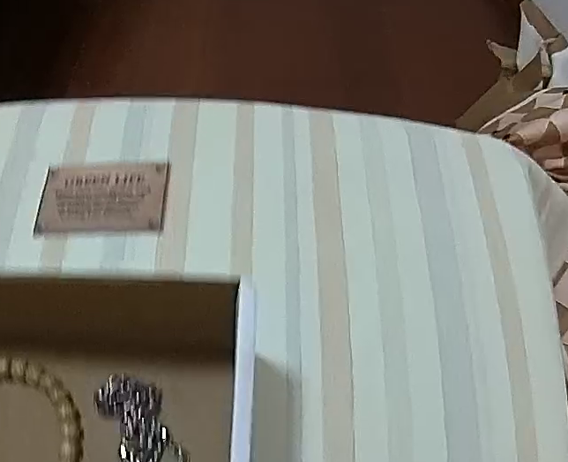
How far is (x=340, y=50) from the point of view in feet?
3.555

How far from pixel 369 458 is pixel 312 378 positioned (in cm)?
4.6

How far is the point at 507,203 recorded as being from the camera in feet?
1.032

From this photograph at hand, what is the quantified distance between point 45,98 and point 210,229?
2.792 ft

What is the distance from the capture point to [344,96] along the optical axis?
1.007 meters

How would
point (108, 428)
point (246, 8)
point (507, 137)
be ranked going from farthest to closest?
point (246, 8) → point (507, 137) → point (108, 428)

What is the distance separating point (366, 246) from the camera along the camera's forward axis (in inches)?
11.35

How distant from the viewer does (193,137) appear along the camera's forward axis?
1.054 feet

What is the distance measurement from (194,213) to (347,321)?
100mm

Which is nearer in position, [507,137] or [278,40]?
[507,137]

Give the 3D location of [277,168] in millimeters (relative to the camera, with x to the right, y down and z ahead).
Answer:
(-3, -36, 312)

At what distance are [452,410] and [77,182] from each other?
238 millimetres

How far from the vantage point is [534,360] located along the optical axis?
0.260 meters

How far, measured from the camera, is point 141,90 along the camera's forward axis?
3.244 feet

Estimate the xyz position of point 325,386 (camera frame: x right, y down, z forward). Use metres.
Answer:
(0.020, 0.071, 0.245)

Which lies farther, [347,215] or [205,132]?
[205,132]

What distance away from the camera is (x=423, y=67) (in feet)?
3.545

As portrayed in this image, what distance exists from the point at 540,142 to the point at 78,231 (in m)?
0.540

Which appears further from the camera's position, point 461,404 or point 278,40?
point 278,40

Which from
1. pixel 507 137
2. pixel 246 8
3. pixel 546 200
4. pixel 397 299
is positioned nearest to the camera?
pixel 397 299

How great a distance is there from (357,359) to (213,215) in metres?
0.107

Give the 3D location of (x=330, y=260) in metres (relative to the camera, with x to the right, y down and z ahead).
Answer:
(0.024, 0.015, 0.282)

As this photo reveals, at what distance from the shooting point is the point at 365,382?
24.7 cm
